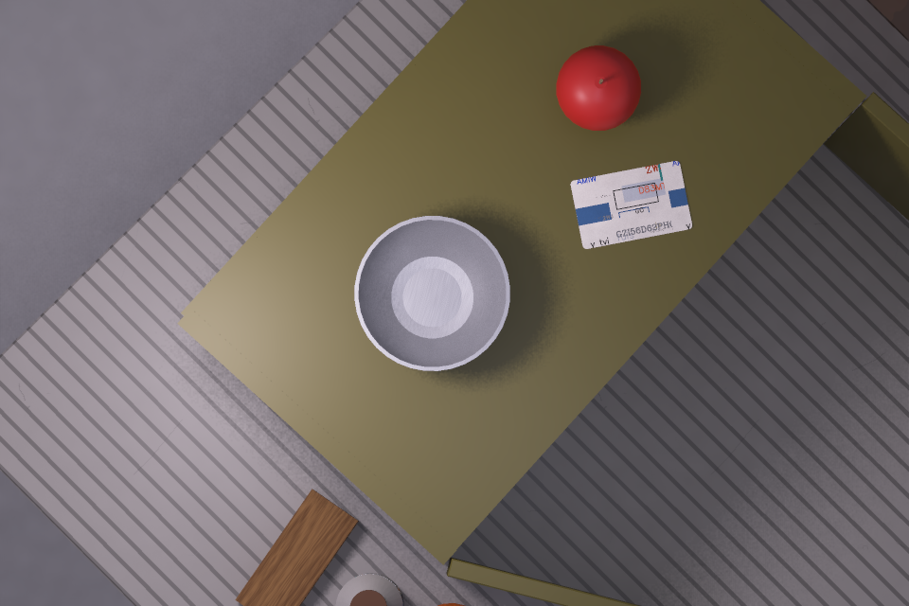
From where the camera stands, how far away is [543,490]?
106.22 inches

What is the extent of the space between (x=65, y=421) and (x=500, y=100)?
0.499m

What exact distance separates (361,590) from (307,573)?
0.085m

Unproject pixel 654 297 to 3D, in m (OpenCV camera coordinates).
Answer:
(0.154, -0.004, 2.463)

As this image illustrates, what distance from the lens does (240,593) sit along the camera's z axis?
2657 mm

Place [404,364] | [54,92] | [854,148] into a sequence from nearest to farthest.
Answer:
[404,364] < [854,148] < [54,92]

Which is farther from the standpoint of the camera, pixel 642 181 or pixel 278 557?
pixel 278 557

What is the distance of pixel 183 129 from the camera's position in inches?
139.43

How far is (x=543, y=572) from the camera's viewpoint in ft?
8.835

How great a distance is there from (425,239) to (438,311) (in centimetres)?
5.7

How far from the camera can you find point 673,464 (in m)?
2.700

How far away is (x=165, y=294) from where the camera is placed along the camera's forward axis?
2.708m

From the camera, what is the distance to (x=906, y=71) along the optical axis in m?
2.726

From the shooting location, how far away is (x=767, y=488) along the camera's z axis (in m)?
2.699

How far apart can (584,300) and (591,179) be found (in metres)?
0.094

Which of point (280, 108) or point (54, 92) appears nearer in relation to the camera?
point (280, 108)

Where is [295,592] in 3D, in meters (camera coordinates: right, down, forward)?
(-0.132, 0.240, 2.658)
